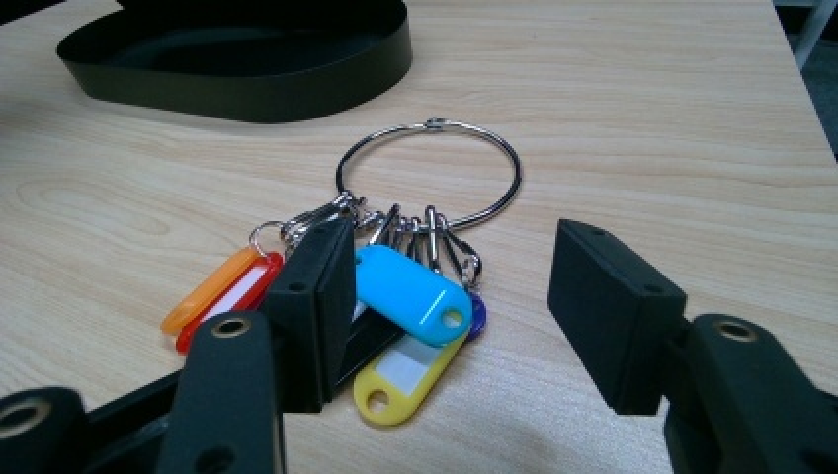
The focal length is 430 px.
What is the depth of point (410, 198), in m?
0.201
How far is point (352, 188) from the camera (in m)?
0.211
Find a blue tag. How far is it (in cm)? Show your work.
Location: (418, 299)
Edges: (395, 321), (424, 268)
Apparent size = sqrt((424 - 395)^2 + (321 - 268)^2) = 60 px
Physical size: about 2.0 cm
Depth = focal length * physical size / apparent size = 430 * 2.0 / 60 = 14.3 cm
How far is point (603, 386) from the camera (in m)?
0.079
